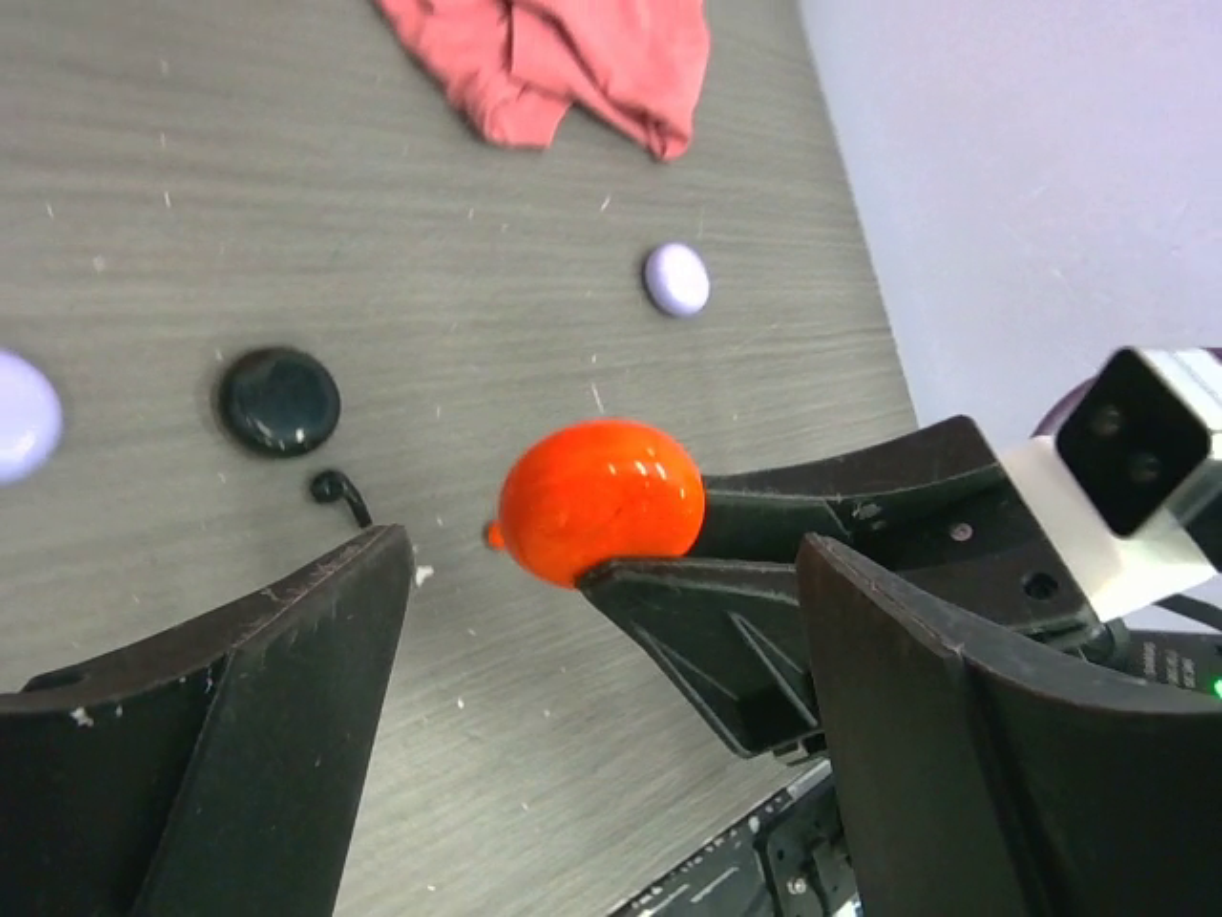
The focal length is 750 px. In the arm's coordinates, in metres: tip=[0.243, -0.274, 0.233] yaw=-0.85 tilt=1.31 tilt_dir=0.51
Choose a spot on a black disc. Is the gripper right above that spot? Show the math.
Black disc: at (277, 396)
Where the gripper would land: (269, 638)
Gap right in the picture ≈ -0.020 m
Gap up in the picture ≈ 0.094 m
Picture right, in the arm's axes = (cos(yaw), sin(yaw)) = (cos(-0.85), sin(-0.85)) = (0.660, -0.751)
Picture up, in the arm's axes = (-sin(yaw), cos(yaw)) = (0.751, 0.660)
Move = gap right * picture right + gap up * picture up = -0.020 * (0.660, -0.751) + 0.094 * (0.751, 0.660) = (0.057, 0.077) m
Goal = tip + move = (0.243, -0.274) + (0.057, 0.077) = (0.300, -0.197) m
Distance to move = sqrt(0.057^2 + 0.077^2) = 0.096 m
Lined up (within 0.02 m)? 0.096 >= 0.02, so no
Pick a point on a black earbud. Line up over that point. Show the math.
Black earbud: at (333, 486)
Where the gripper would land: (269, 638)
Gap right in the picture ≈ 0.013 m
Gap up in the picture ≈ 0.066 m
Picture right, in the arm's axes = (cos(yaw), sin(yaw)) = (cos(-0.85), sin(-0.85)) = (0.660, -0.751)
Picture up, in the arm's axes = (-sin(yaw), cos(yaw)) = (0.751, 0.660)
Move = gap right * picture right + gap up * picture up = 0.013 * (0.660, -0.751) + 0.066 * (0.751, 0.660) = (0.058, 0.034) m
Goal = tip + move = (0.243, -0.274) + (0.058, 0.034) = (0.301, -0.240) m
Distance to move = sqrt(0.058^2 + 0.034^2) = 0.067 m
Lined up to begin with (within 0.02 m)? 0.067 >= 0.02, so no
